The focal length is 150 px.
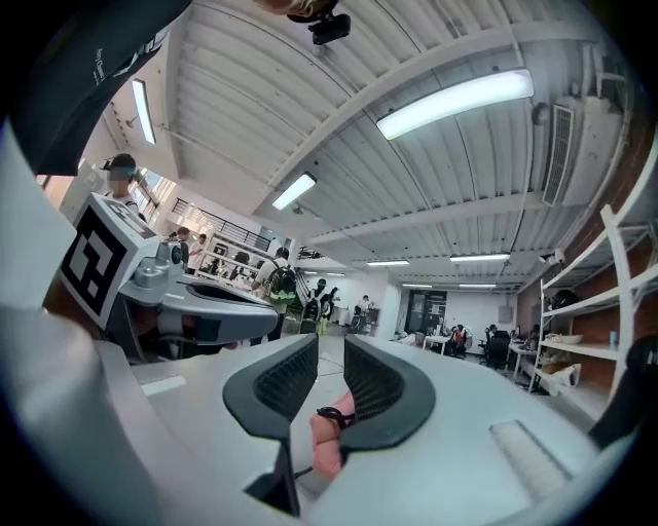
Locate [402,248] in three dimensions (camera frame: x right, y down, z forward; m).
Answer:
(1.882, -0.303, 3.878)

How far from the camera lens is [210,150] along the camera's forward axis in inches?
73.01

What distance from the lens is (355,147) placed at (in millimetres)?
1593

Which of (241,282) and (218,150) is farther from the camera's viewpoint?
(241,282)

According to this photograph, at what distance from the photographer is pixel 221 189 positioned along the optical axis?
9.815 ft

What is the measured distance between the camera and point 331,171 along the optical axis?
6.724 feet

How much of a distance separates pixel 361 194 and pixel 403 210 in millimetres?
779

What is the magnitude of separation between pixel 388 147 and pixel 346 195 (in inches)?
43.69

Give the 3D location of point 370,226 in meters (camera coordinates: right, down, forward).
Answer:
(0.814, -0.679, 3.098)

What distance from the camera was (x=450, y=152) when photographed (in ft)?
4.088

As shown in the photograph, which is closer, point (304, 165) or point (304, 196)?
point (304, 165)

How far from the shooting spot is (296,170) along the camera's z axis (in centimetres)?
216.4

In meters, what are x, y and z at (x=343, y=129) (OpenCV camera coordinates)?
(0.142, -1.411, 1.404)

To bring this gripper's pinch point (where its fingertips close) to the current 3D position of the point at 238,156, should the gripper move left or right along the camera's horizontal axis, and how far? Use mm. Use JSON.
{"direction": "left", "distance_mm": 1473}

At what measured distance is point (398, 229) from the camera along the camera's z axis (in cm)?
310.1

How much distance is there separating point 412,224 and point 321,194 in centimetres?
167.3

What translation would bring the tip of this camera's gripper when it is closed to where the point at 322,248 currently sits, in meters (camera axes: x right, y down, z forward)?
(-0.261, -0.417, 4.769)

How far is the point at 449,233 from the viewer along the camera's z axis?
266.4cm

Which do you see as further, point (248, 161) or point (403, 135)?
point (248, 161)

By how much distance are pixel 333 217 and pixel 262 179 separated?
1605 mm

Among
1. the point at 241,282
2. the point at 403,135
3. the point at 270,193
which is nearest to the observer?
the point at 403,135

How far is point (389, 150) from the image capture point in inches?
59.66

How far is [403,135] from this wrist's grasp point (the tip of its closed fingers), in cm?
194.3

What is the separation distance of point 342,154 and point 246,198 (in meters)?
2.592

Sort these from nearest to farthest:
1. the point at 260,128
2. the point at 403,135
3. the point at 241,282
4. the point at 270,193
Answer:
the point at 403,135 → the point at 260,128 → the point at 270,193 → the point at 241,282

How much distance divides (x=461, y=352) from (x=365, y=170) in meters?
5.692

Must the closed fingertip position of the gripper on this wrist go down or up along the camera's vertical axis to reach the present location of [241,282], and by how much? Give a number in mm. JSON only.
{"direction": "down", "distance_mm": 441}
